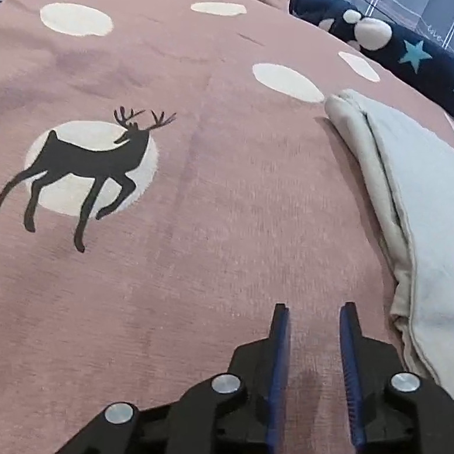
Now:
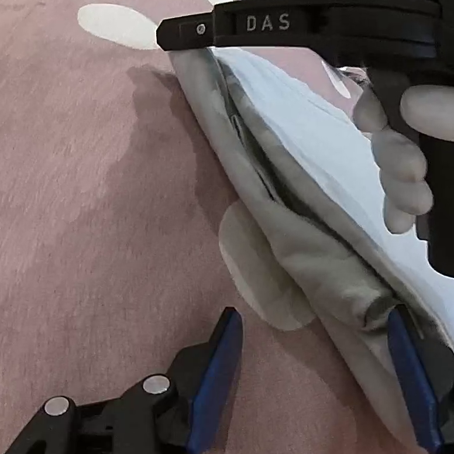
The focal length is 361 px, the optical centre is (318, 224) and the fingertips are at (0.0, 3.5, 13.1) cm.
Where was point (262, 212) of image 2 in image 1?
[389, 230]
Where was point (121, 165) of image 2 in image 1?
[312, 182]
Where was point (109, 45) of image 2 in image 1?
[284, 97]
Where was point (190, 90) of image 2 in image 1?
[348, 134]
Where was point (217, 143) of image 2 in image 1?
[368, 175]
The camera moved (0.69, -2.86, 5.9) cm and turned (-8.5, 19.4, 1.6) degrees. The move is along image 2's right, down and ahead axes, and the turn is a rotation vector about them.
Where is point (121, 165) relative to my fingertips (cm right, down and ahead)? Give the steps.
In image 1: (312, 182)
Lens distortion: too large to triangulate
Depth ≈ 12.9 cm
Right of the camera ≈ -7.9 cm
Down from the camera ≈ -2.3 cm
Offset = (right, down, depth) - fingertips = (-7.9, -2.3, 12.9) - (0.0, 3.5, 13.1) = (-7.9, -5.8, -0.2) cm
Between the fingers? no
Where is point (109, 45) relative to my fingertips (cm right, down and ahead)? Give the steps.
In image 1: (284, 97)
Lens distortion: too large to triangulate
Depth ≈ 16.2 cm
Right of the camera ≈ -11.9 cm
Down from the camera ≈ -10.2 cm
Offset = (right, down, depth) - fingertips = (-11.9, -10.2, 16.2) - (0.0, 3.5, 13.1) = (-11.9, -13.7, 3.1) cm
Between the fingers? no
